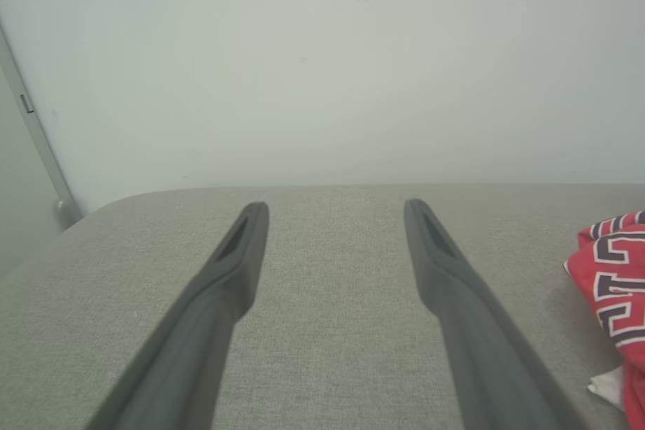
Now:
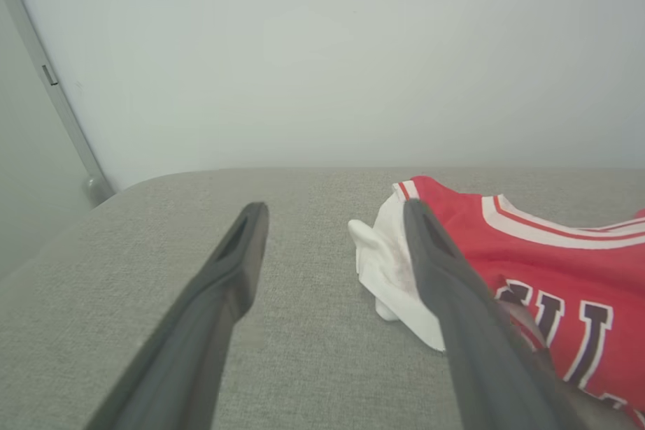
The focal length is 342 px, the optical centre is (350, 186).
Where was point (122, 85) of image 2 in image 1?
[97, 113]
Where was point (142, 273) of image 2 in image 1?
[131, 268]
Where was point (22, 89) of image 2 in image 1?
[0, 116]
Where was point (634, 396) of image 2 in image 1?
hidden
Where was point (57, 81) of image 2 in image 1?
[33, 109]
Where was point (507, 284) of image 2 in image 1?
hidden
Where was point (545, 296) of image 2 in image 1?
hidden
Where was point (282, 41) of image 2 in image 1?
[247, 78]
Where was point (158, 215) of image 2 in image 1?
[139, 225]
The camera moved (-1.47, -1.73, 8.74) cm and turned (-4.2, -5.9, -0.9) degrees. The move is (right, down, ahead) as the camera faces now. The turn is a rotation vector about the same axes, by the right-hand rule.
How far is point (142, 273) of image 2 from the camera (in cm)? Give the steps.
In image 1: (131, 268)
Lens distortion: small
Without the rotation = (131, 268) rotated by (4.2, 5.9, 0.9) degrees = (179, 235)
Shift in y = 235 - 273 = -38 px
Pixels from centre = 235 - 186 = 49 px
Depth = (focal length * move down - pixels from centre * move ahead) / shift = (342 * (-1.73) - 49 * 8.74) / (-38) = (-591.66 - 428.26) / (-38) = -1019.92 / (-38) = 26.8 cm
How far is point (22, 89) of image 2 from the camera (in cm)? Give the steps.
In image 1: (0, 116)
Lens distortion: too large to triangulate
Estimated depth ≈ 56.3 cm
